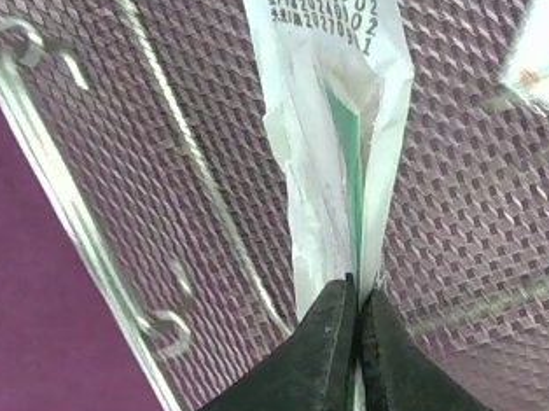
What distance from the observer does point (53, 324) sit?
34.8 centimetres

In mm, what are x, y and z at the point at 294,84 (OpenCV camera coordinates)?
(5, -26, 147)

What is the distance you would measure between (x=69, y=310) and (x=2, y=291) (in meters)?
0.04

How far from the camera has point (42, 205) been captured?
328 millimetres

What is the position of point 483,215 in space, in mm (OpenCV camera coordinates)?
(85, 4, 270)

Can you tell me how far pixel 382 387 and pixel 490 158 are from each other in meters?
0.20

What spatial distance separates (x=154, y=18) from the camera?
0.29 meters

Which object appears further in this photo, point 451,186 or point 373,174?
point 451,186

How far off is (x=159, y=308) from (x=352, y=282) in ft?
0.43

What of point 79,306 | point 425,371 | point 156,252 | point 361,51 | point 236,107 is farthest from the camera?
point 79,306

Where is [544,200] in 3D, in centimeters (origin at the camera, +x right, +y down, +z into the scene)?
(10.7, -0.2, 26.1)

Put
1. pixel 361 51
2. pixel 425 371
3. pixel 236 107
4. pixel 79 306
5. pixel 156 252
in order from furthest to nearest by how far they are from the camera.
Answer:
pixel 79 306 → pixel 236 107 → pixel 156 252 → pixel 361 51 → pixel 425 371

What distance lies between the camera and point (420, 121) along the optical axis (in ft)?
0.88

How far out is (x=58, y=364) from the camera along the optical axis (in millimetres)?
354

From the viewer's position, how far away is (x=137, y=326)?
248 millimetres

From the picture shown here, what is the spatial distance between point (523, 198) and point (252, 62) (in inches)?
4.81

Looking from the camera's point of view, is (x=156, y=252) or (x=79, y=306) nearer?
(x=156, y=252)

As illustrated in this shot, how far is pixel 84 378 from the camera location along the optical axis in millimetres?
353

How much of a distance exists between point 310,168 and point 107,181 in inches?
5.20

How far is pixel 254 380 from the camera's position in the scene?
91 millimetres

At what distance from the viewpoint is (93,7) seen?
11.58 inches

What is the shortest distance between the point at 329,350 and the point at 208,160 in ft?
0.68
